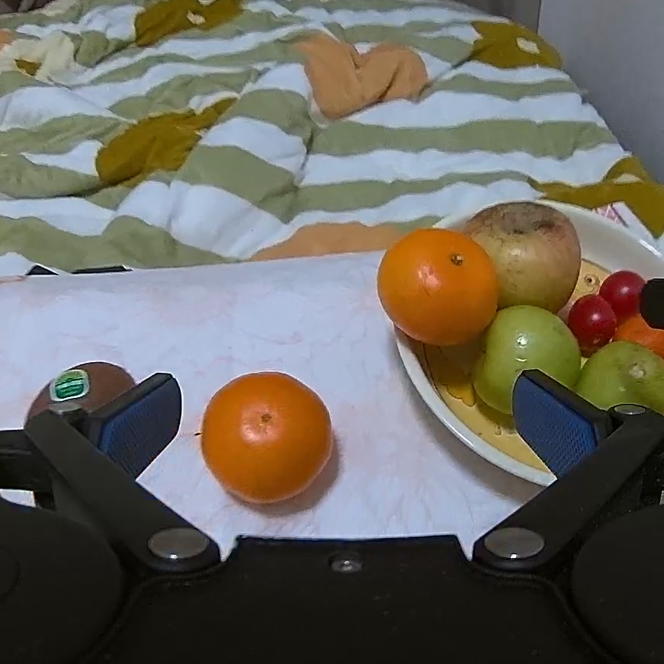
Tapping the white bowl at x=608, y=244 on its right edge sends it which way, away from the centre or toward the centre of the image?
toward the centre
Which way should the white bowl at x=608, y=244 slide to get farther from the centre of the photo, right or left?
right
